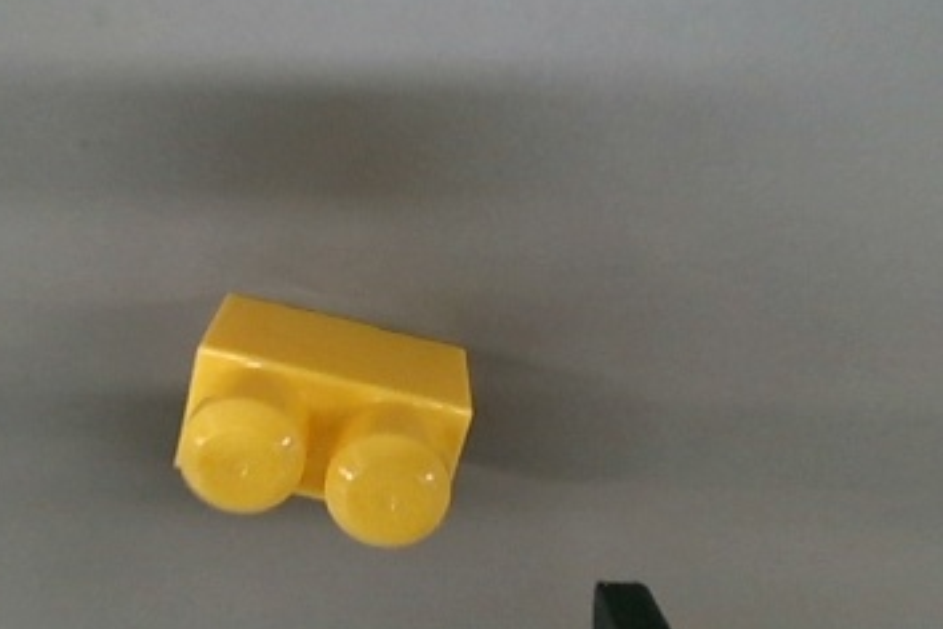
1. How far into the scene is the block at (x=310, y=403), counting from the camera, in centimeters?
22.7 cm, roughly.
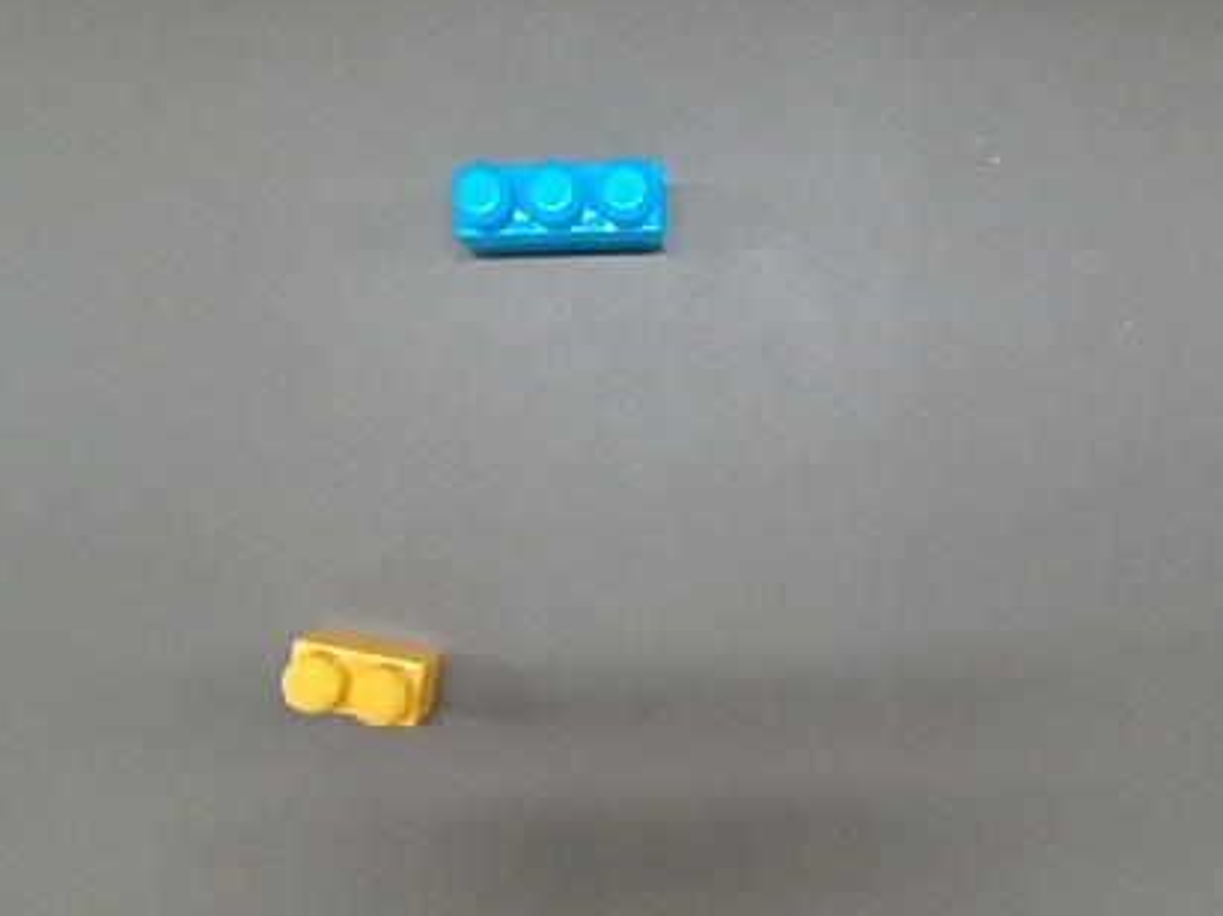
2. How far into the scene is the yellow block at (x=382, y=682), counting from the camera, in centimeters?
52.5 cm, roughly.
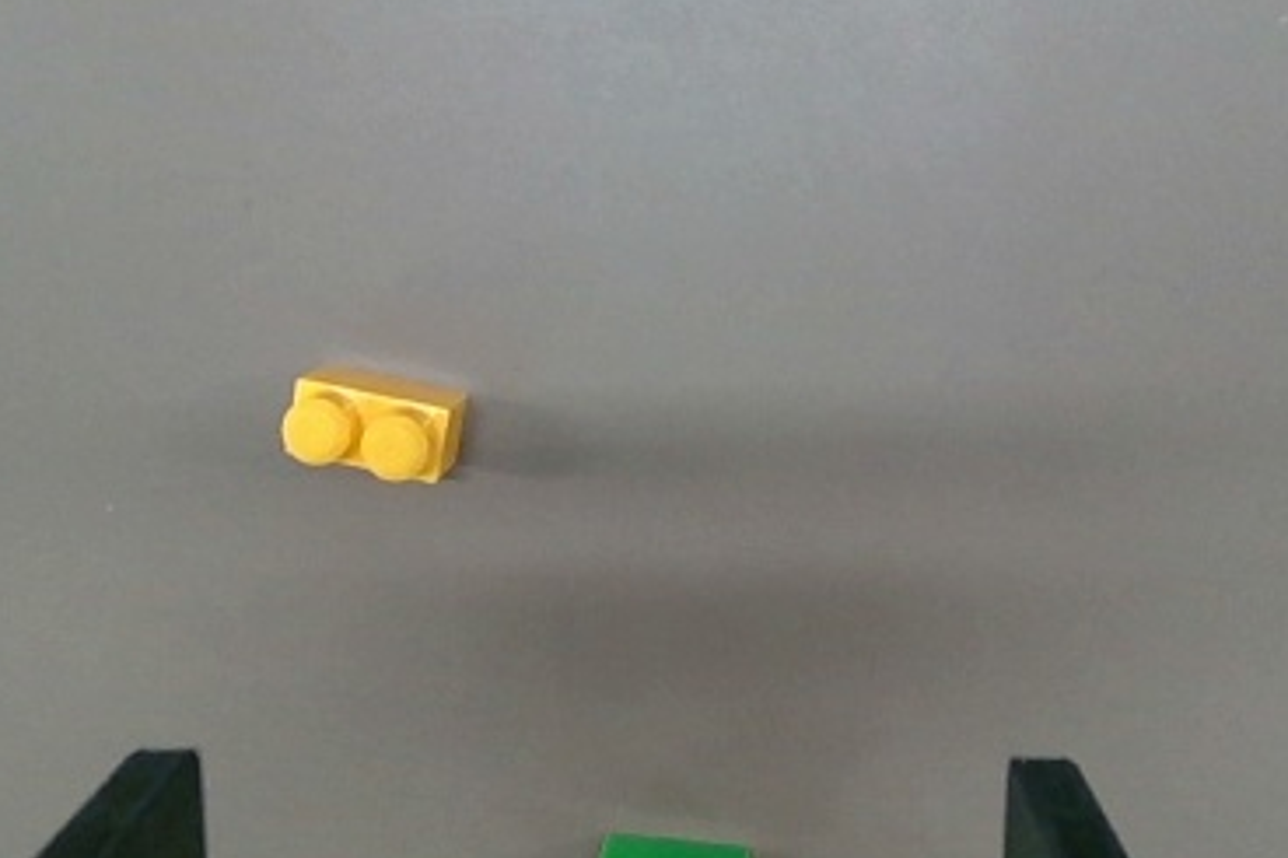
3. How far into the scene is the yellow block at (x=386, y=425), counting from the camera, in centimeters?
52.4 cm, roughly.
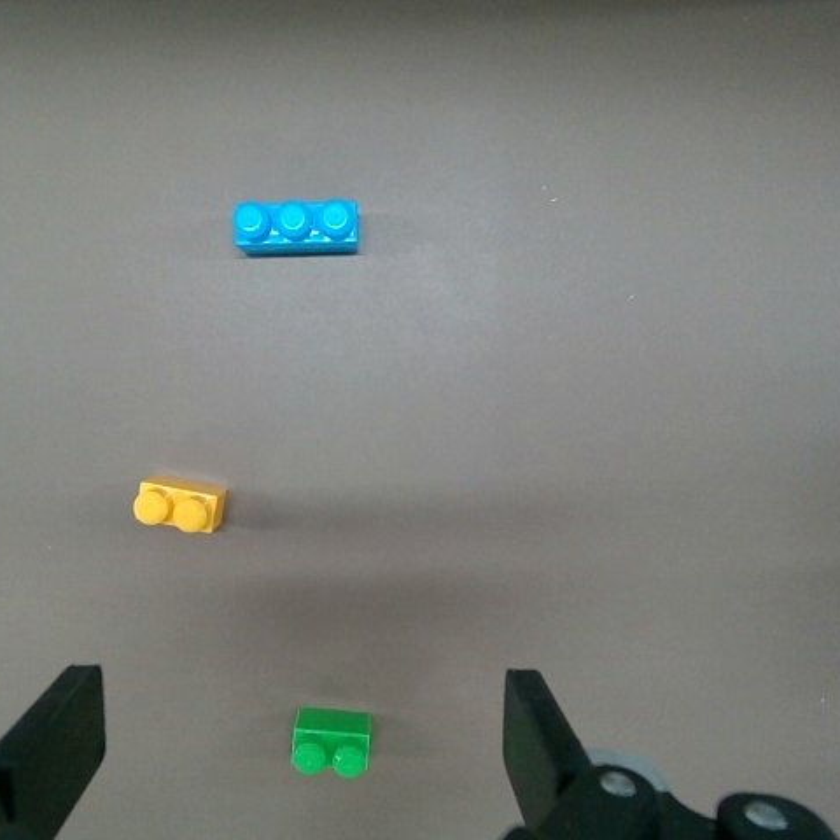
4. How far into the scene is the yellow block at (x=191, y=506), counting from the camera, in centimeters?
52.6 cm, roughly.
